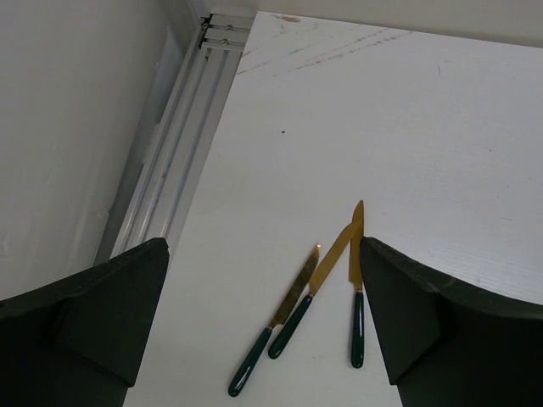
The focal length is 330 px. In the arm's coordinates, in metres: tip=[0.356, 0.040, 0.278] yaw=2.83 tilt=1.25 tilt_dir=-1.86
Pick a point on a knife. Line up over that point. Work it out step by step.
Knife: at (357, 303)
Spot straight below the gripper: (284, 300)
Error right in the image ~ 0.084 m
Error up in the image ~ -0.004 m
Image right, in the arm's axes = (cos(yaw), sin(yaw)) = (cos(2.83), sin(2.83)) = (-0.952, 0.307)
Image up, in the arm's axes = (-sin(yaw), cos(yaw)) = (-0.307, -0.952)
Move = error right * image right + error up * image up = 0.084 * (-0.952, 0.307) + (-0.004) * (-0.307, -0.952) = (-0.079, 0.030) m
New position = tip + move = (0.356, 0.040) + (-0.079, 0.030) = (0.277, 0.070) m
Length of the move = sqrt((-0.079)**2 + 0.030**2) = 0.085 m
Lined up to begin with (within 0.02 m)? 0.085 >= 0.02, so no
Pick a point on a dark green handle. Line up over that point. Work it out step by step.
Dark green handle: at (277, 345)
Spot straight below the gripper: (284, 300)
Error right in the image ~ -0.009 m
Error up in the image ~ -0.050 m
Image right, in the arm's axes = (cos(yaw), sin(yaw)) = (cos(2.83), sin(2.83)) = (-0.952, 0.307)
Image up, in the arm's axes = (-sin(yaw), cos(yaw)) = (-0.307, -0.952)
Move = error right * image right + error up * image up = -0.009 * (-0.952, 0.307) + (-0.050) * (-0.307, -0.952) = (0.024, 0.045) m
New position = tip + move = (0.356, 0.040) + (0.024, 0.045) = (0.380, 0.085) m
Length of the move = sqrt(0.024**2 + 0.045**2) = 0.051 m
Lined up to begin with (within 0.02 m)? 0.051 >= 0.02, so no
